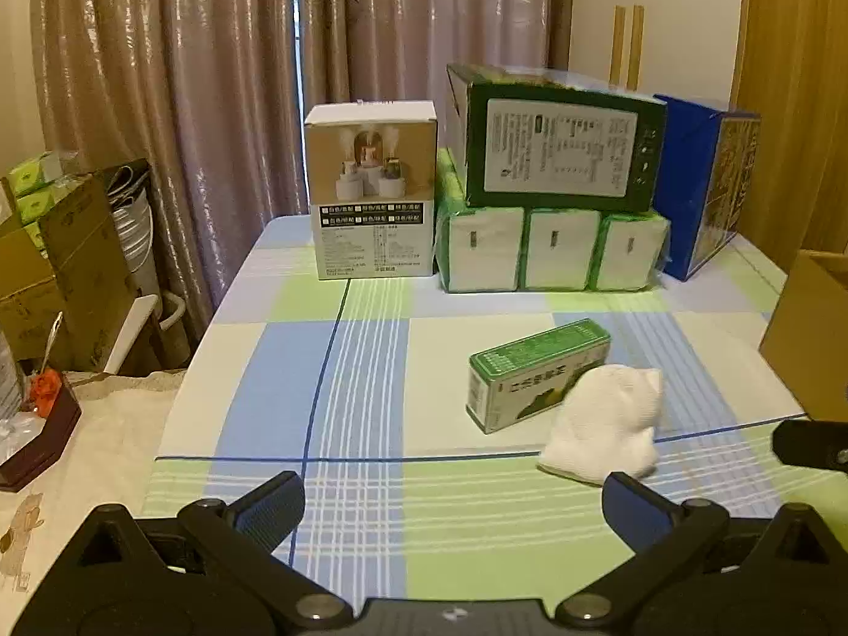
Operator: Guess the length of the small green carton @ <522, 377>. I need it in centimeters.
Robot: 12.1 centimeters
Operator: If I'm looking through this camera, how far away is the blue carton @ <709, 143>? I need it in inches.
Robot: 16.4 inches
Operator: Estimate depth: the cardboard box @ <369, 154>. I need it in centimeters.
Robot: 41.1 centimeters
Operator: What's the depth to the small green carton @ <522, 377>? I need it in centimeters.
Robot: 32.0 centimeters
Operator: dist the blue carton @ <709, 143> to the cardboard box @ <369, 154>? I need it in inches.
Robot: 14.8 inches
